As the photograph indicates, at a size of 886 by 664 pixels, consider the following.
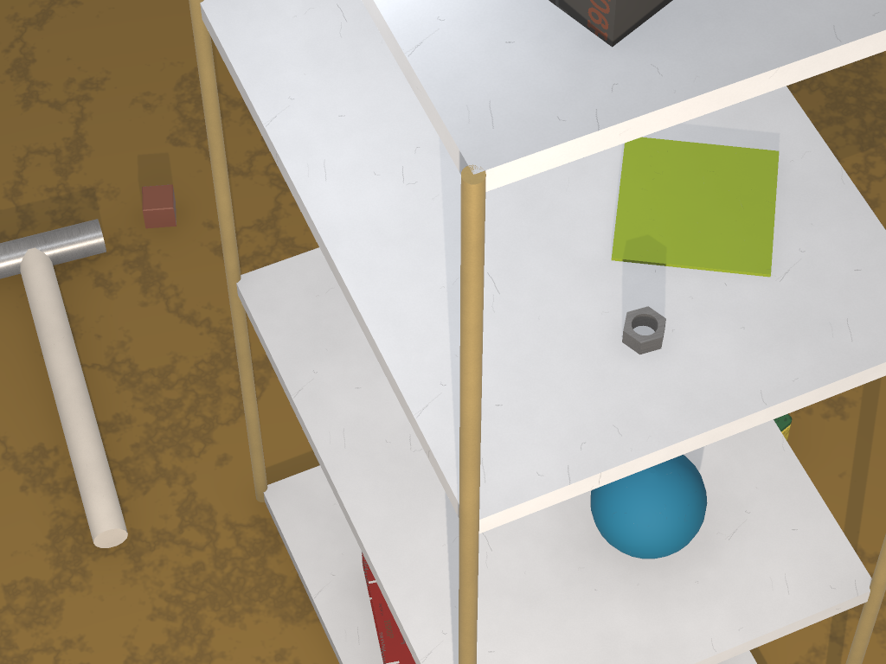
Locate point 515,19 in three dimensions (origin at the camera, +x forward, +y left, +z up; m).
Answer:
(0.910, -0.028, 0.121)

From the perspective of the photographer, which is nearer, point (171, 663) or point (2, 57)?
point (171, 663)

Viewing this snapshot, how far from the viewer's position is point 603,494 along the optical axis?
1.328m

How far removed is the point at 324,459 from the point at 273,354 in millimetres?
83

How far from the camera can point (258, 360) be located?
1.770 metres

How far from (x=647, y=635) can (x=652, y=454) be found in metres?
0.260

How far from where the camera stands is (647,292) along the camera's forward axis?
3.784ft

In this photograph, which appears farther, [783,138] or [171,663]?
[171,663]

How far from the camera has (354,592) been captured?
5.391 ft

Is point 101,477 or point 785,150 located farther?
point 101,477

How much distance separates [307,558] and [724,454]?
378 millimetres

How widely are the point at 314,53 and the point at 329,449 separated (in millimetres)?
273

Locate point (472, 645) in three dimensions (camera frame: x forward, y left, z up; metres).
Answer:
(1.173, -0.015, -0.157)

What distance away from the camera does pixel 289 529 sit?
1.672 m

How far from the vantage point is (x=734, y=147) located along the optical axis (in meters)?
1.202

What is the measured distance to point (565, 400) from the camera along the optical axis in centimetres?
111.8

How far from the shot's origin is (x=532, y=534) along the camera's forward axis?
1.373 metres
